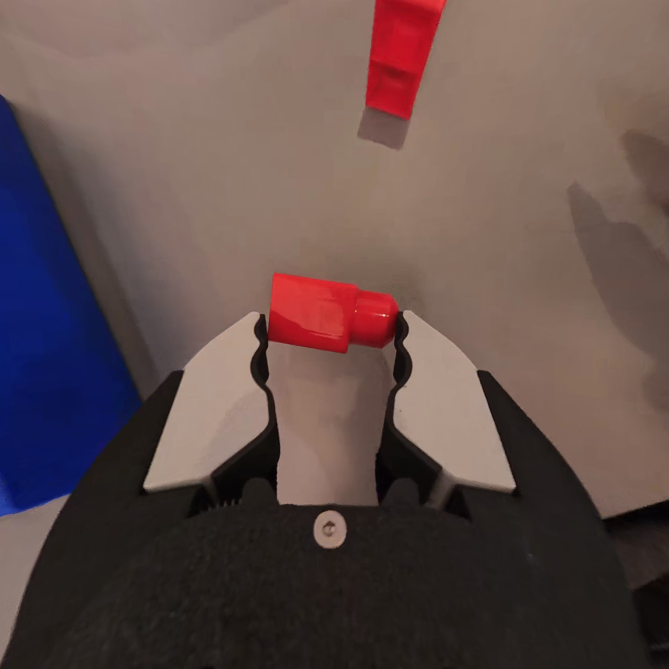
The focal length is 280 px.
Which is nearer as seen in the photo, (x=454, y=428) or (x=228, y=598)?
(x=228, y=598)

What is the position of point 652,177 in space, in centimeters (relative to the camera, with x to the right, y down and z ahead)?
(20.6, -10.2, 18.2)

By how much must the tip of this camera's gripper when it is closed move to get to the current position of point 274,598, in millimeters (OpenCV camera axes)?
(-8, 49, -102)

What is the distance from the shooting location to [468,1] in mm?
180

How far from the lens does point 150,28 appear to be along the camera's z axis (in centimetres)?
19.7

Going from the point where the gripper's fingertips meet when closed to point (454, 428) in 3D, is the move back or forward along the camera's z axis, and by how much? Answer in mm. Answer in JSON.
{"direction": "back", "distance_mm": 72}

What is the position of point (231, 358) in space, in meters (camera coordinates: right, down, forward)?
(-0.035, 0.008, 0.095)

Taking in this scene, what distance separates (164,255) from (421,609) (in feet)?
0.795

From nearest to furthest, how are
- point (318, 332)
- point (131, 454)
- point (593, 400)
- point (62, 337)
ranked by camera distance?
1. point (131, 454)
2. point (318, 332)
3. point (62, 337)
4. point (593, 400)

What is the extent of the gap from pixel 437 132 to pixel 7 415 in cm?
28.9

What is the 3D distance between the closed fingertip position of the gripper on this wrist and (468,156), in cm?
15.1

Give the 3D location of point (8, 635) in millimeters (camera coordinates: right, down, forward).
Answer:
(-297, 274, 256)

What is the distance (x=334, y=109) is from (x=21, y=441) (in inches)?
10.25

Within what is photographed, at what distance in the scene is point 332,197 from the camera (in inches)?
7.81

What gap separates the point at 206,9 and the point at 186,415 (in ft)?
0.905

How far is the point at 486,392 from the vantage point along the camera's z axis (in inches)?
3.22

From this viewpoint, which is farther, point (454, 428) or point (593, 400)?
point (593, 400)

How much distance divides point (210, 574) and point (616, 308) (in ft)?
0.864

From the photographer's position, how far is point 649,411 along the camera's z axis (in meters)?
0.196

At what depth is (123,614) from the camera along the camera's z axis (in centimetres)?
4.0

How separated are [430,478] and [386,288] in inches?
6.04

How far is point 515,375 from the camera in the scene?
201mm

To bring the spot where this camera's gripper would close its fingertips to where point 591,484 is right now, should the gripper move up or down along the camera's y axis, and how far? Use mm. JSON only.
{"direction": "down", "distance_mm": 119}

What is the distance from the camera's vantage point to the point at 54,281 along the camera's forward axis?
186 mm

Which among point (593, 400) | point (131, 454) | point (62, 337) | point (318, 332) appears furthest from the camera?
point (593, 400)

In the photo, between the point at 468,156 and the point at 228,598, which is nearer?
the point at 228,598

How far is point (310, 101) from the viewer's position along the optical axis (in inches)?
7.62
